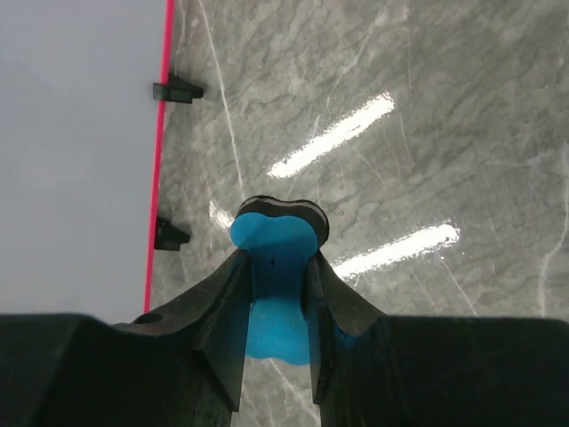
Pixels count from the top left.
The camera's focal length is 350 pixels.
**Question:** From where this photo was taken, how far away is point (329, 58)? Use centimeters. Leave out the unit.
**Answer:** 23.7

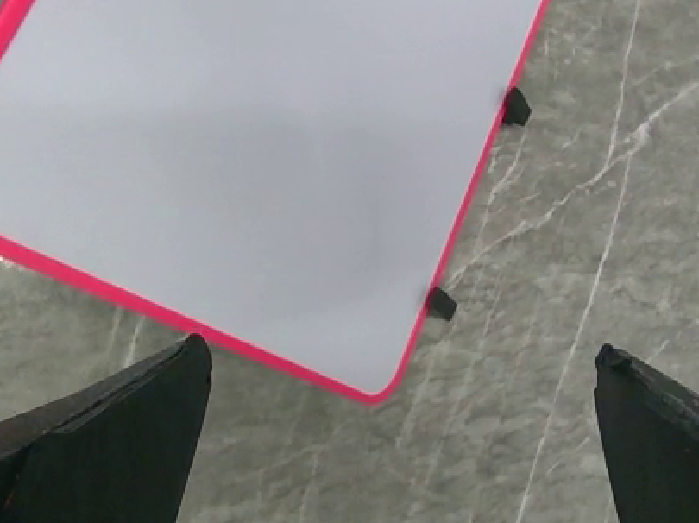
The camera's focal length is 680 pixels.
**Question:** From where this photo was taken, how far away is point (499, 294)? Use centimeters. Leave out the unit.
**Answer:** 47.1

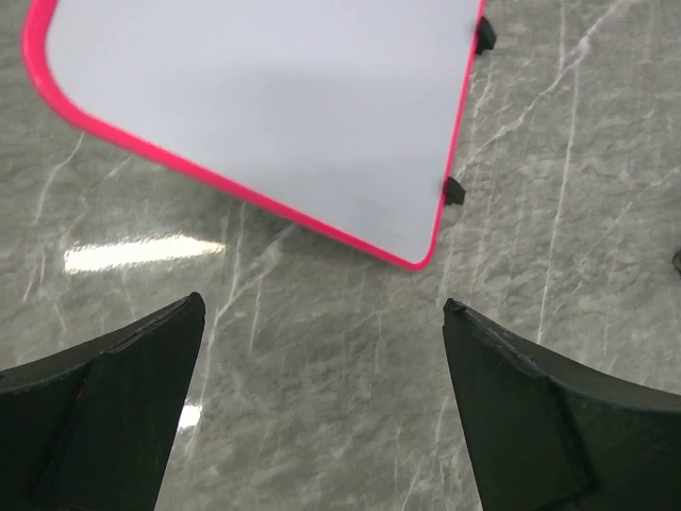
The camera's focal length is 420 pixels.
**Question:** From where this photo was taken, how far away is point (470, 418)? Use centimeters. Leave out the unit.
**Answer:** 12.0

